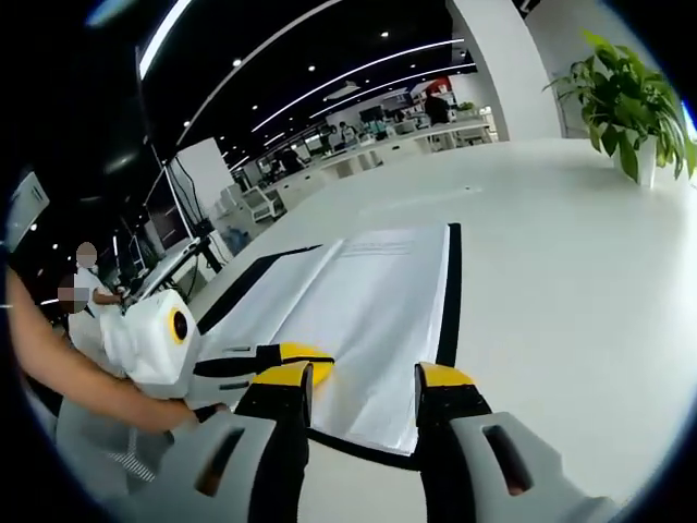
Let me know the depth of the spot at pixel column 412, row 295. Reply in plain English.
Answer: It's about 22.9 centimetres away.
Let me know the depth of the spot at pixel column 475, row 199. Reply in plain English.
Answer: It's about 37.4 centimetres away.
Let me know the depth of the spot at pixel column 491, row 195. Reply in plain English.
Answer: It's about 36.4 centimetres away.
